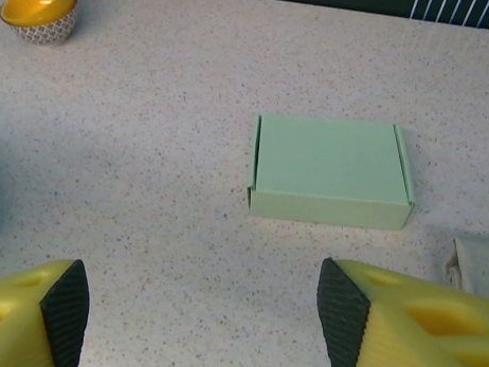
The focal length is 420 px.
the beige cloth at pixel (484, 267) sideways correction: right by 21.8 cm
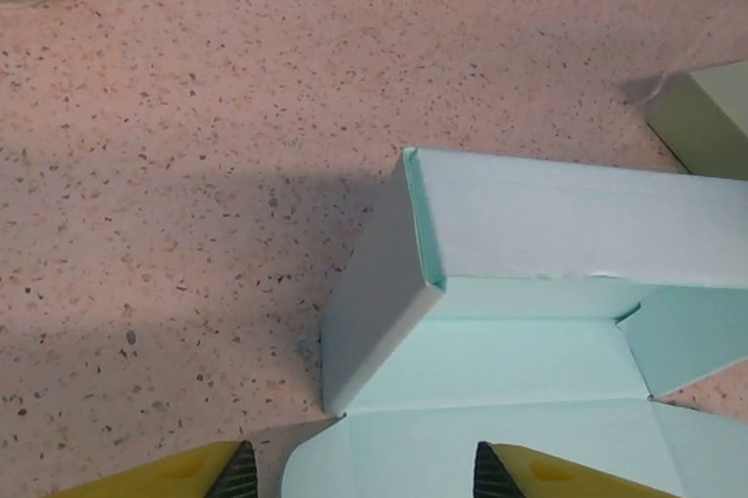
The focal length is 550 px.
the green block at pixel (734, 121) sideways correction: right by 20.8 cm
